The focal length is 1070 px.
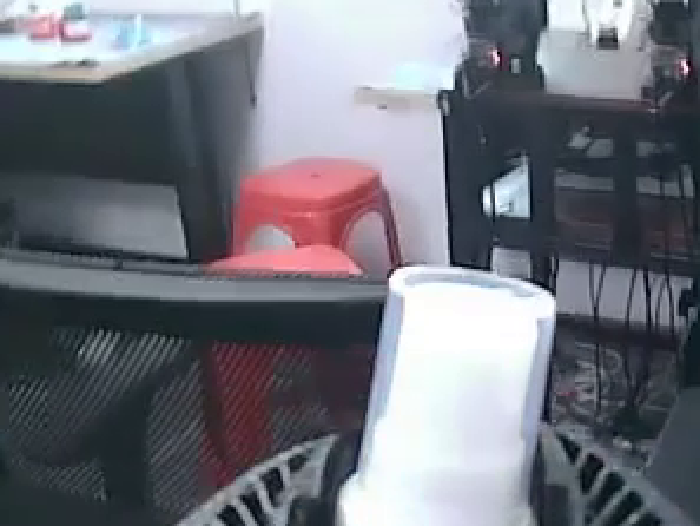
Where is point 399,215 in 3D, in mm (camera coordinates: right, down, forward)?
(107, -103, 2338)

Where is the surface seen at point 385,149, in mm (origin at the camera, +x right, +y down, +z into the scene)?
(76, -244, 2307)

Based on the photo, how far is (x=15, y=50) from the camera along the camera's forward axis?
2226 millimetres

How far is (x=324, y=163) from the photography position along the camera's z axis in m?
2.297

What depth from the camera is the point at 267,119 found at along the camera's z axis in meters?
2.458

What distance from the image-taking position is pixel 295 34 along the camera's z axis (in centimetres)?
233.2

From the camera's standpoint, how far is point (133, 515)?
661 millimetres

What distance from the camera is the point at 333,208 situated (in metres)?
2.098

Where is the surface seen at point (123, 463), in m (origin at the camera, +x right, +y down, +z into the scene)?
(-0.138, 0.123, 0.683)

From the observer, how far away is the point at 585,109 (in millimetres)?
1329

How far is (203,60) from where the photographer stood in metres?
2.464

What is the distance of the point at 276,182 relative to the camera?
2183mm
